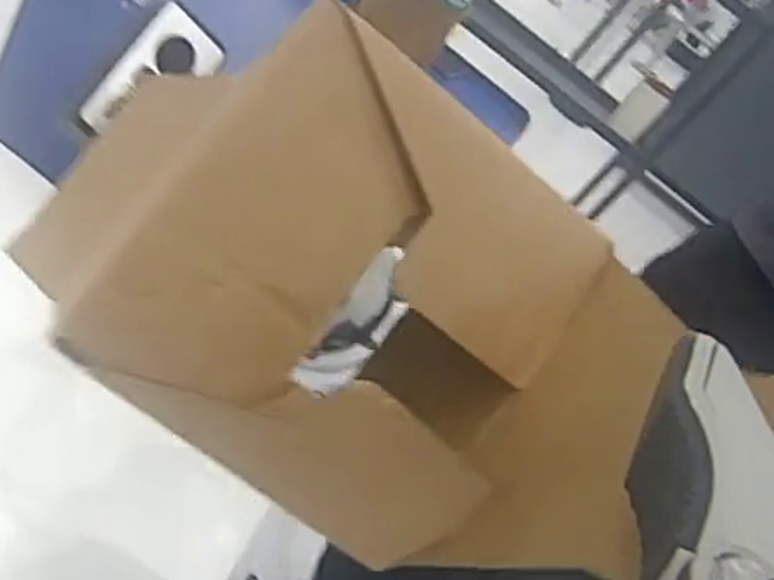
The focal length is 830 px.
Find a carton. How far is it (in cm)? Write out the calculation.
Pixel: (314, 262)
Edge pixels: (260, 490), (522, 161)
Size in pixels = √((522 − 260)² + (490 − 161)²) = 421 px
Actual size ≈ 8.5 cm
Distance = focal length × actual size / size in pixels = 830 × 8.5 / 421 = 16.8 cm
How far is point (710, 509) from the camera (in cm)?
9.6
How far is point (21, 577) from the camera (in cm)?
46.2
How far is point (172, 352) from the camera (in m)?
0.152
